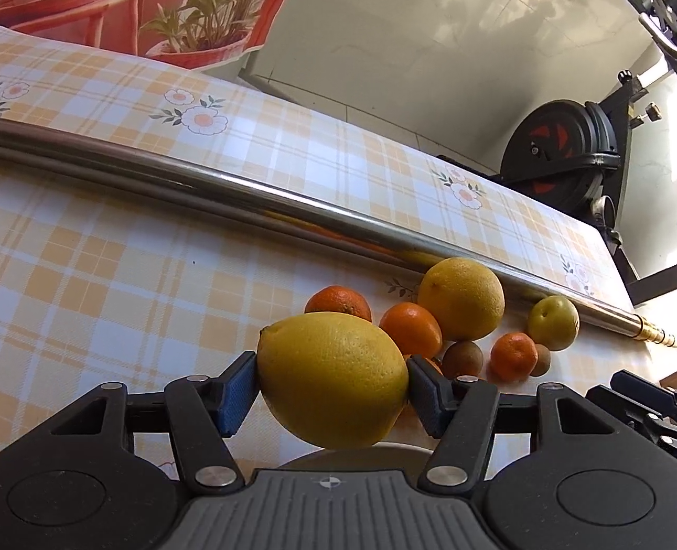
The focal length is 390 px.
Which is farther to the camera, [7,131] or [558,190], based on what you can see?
[558,190]

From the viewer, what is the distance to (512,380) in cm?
25.9

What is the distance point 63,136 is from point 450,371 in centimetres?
28.7

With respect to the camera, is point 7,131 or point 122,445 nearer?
point 122,445

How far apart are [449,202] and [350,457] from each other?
10.84 inches

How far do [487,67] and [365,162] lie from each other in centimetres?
117.5

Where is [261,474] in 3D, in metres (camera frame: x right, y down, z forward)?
(-0.013, 0.035, 0.061)

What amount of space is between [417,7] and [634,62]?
95.3cm

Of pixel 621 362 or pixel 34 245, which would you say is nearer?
pixel 34 245

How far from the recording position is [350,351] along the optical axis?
0.405ft

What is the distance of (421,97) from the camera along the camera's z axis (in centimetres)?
130.9

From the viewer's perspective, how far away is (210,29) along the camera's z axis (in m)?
0.745

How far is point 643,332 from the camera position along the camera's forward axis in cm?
38.6

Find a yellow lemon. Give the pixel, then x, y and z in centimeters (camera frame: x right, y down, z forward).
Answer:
[332, 377], at (-0.2, 3.2, 11.9)

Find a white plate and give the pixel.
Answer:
(353, 453)

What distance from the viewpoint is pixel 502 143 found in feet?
4.752

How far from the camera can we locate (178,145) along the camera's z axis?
0.262 meters

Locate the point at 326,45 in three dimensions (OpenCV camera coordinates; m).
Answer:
(-0.035, -0.754, 1.134)

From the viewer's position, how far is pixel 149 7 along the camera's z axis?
1.810 ft
